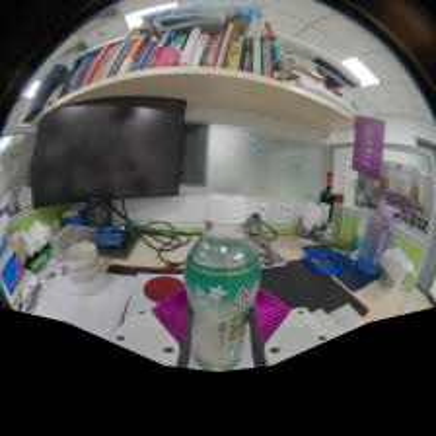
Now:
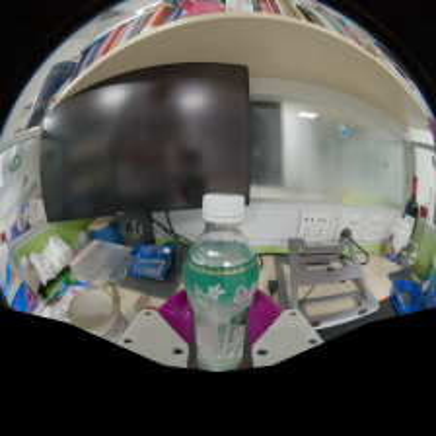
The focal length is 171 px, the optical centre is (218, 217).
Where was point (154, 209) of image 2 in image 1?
[114, 197]
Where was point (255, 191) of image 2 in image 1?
[182, 188]
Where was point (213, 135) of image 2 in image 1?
[157, 148]
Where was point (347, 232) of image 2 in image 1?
[256, 216]
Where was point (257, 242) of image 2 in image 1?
[185, 225]
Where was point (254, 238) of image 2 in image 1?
[181, 222]
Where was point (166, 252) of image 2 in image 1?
[122, 229]
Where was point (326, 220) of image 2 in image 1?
[237, 207]
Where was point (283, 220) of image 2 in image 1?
[204, 207]
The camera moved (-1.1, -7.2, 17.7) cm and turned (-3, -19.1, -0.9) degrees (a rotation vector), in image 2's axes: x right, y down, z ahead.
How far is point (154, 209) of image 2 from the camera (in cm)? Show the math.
In image 1: (114, 197)
Lens distortion: too large to triangulate
Estimated depth ~ 34.1 cm
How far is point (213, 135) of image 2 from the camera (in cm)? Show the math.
In image 1: (157, 148)
Lens distortion: too large to triangulate
Estimated depth ~ 30.2 cm
